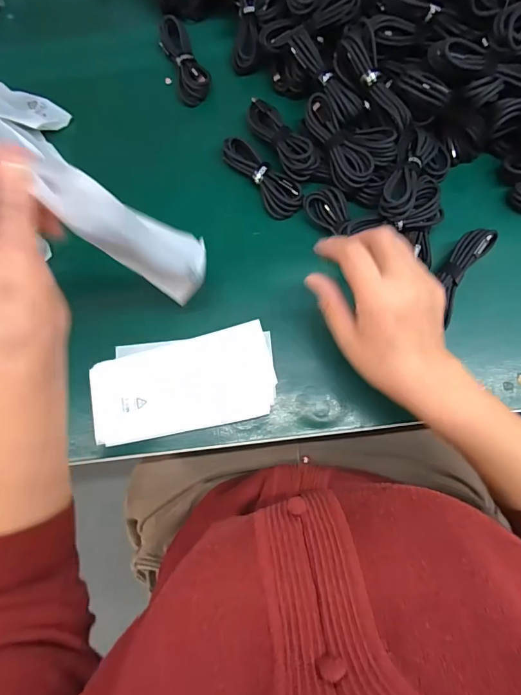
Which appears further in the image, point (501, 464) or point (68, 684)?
point (501, 464)

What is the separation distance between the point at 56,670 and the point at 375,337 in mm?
285

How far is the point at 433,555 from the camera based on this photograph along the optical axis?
0.210 meters

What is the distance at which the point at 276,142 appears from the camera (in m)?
0.419

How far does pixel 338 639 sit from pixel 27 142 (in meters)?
0.512

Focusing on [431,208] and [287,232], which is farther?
[287,232]

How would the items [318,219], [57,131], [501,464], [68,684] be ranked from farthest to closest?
1. [57,131]
2. [318,219]
3. [501,464]
4. [68,684]

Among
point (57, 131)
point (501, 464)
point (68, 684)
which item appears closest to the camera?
point (68, 684)

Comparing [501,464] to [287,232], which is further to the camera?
[287,232]

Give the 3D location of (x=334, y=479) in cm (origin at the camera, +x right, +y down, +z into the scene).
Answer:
(6.9, 12.3, 37.0)

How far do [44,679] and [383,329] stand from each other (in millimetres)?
292

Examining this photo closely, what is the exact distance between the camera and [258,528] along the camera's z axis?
0.241m

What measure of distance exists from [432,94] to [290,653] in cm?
46.5

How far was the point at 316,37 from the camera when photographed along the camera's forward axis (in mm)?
427

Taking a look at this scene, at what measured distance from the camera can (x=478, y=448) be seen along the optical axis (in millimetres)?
300

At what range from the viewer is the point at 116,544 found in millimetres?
603

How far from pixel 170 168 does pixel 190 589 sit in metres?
0.434

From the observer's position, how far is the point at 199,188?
0.473 m

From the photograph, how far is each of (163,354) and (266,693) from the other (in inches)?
11.46

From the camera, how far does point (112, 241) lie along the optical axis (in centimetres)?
26.6

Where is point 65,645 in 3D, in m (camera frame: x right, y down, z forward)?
(-0.124, 0.189, 0.251)

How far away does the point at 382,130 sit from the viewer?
40.2cm

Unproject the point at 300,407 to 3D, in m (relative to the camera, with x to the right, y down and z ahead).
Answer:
(0.039, 0.058, 0.384)
